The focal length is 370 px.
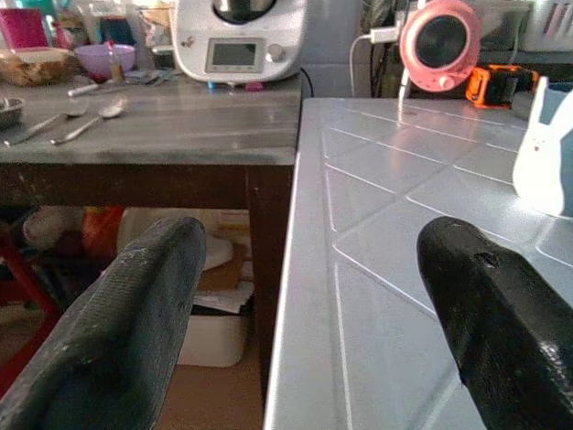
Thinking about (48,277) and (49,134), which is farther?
(48,277)

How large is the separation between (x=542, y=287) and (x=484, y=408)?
0.026 meters

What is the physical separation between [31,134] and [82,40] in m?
0.630

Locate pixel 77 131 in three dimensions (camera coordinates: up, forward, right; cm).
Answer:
(11.2, 49.5, -28.0)

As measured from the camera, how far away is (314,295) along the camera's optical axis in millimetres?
209

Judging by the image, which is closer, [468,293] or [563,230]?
[468,293]

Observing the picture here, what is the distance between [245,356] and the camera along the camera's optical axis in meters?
0.998

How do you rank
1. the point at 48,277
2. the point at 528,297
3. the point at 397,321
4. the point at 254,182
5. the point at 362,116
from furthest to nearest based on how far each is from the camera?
the point at 48,277, the point at 362,116, the point at 254,182, the point at 397,321, the point at 528,297

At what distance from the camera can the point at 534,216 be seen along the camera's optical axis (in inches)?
11.38

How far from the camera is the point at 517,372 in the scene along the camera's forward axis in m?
0.061

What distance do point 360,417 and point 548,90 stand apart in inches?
10.34

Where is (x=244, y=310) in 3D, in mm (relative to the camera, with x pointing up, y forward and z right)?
(-229, 885, -101)

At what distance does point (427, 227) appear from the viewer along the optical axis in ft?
0.321

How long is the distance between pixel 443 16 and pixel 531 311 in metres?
0.667

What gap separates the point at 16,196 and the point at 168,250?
548 millimetres

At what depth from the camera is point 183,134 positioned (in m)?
0.490

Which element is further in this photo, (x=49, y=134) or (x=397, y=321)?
(x=49, y=134)

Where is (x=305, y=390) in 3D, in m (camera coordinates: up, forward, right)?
(-0.074, 0.155, 0.008)

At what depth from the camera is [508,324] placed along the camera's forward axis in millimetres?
63

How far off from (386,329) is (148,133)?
0.427 metres

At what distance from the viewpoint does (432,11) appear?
59.7 cm

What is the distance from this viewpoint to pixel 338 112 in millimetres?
601

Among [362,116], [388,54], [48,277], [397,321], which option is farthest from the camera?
[48,277]
